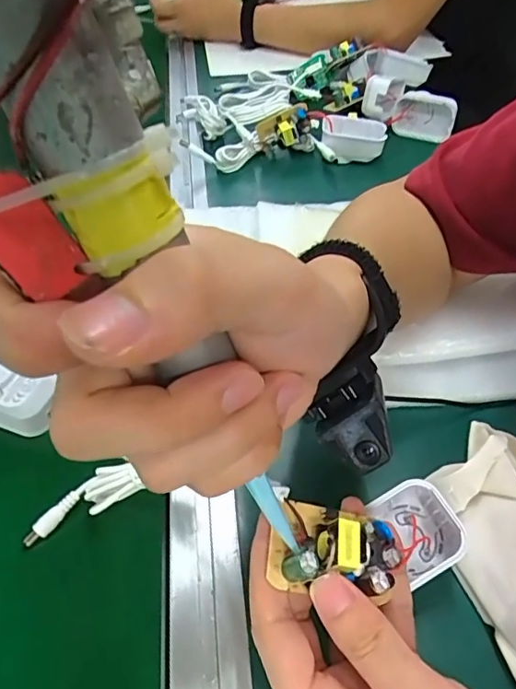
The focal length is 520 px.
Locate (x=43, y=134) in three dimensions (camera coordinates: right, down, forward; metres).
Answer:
(-0.042, -0.041, 0.104)

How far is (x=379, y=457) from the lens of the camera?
22.0 cm

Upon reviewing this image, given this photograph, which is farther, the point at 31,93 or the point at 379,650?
the point at 379,650

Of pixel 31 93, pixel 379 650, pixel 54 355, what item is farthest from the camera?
pixel 379 650

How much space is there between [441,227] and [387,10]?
0.55 metres

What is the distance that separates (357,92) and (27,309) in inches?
24.68

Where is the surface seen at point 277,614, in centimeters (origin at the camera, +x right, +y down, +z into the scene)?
(0.8, 11.1, 21.2)

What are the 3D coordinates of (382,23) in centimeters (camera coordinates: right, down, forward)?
(17.3, -44.3, 71.4)

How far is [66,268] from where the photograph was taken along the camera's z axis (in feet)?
0.40

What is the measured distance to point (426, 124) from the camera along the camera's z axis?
63.6 cm

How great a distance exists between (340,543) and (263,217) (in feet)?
1.01

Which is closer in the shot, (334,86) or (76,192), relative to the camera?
(76,192)

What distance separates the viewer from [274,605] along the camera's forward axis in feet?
0.70

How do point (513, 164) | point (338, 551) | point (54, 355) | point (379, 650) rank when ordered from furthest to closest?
1. point (513, 164)
2. point (338, 551)
3. point (379, 650)
4. point (54, 355)

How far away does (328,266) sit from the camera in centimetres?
21.9

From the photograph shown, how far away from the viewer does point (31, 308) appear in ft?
0.39

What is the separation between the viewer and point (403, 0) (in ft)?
2.32

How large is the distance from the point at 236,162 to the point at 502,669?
0.51 meters

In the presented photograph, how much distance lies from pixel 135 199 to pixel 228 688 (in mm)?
239

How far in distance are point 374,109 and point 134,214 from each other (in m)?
0.56

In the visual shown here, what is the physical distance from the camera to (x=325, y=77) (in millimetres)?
687

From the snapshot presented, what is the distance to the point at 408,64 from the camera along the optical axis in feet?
2.16

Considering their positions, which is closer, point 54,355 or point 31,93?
point 31,93
